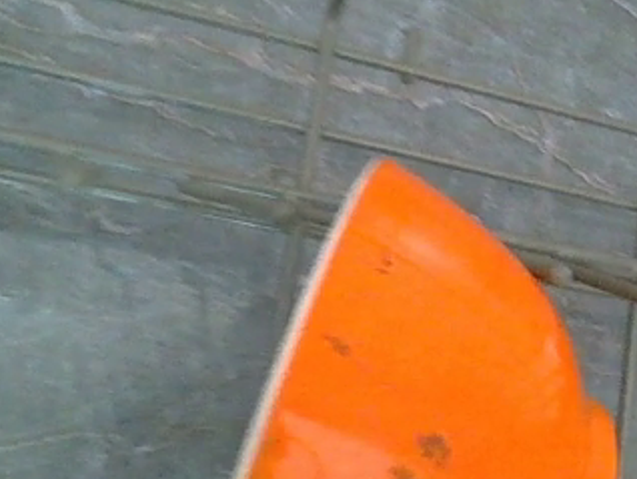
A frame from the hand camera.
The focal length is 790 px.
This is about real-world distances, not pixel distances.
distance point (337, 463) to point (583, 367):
8 inches
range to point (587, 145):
11 inches
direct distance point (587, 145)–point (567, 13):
2 inches
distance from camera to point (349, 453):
4 inches
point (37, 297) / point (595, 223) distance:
8 inches
